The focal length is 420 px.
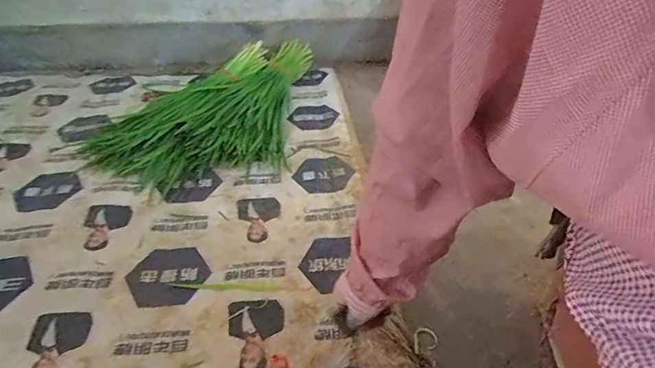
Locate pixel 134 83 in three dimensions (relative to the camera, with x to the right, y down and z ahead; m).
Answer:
(-0.539, -0.282, 1.189)

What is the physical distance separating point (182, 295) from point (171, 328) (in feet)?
0.202

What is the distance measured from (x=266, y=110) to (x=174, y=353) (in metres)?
0.591

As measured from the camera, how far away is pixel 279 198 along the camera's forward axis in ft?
2.835

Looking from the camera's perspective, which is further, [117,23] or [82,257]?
[117,23]

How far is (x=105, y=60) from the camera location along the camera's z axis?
1.223m

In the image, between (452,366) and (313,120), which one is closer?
(452,366)

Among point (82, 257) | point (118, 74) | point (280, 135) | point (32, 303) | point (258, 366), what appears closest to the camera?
point (258, 366)

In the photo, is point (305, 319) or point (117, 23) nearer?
point (305, 319)

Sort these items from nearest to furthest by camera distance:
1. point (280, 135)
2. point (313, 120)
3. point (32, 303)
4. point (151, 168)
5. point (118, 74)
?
point (32, 303)
point (151, 168)
point (280, 135)
point (313, 120)
point (118, 74)

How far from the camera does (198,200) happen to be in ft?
2.821

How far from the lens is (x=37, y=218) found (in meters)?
0.793

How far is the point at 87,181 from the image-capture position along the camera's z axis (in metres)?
0.879

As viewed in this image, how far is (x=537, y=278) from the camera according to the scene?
71.7 cm

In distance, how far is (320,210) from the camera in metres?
0.835

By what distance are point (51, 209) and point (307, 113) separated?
61.8 centimetres

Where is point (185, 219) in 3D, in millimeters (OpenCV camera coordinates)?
(-270, 67, 806)

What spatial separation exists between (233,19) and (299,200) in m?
0.730

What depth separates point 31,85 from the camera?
1.149m

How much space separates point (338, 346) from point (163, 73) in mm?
971

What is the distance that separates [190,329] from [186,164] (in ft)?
1.311

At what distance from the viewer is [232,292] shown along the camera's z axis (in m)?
0.686

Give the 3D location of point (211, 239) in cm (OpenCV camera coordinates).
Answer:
(-21.0, 10.2, 77.1)
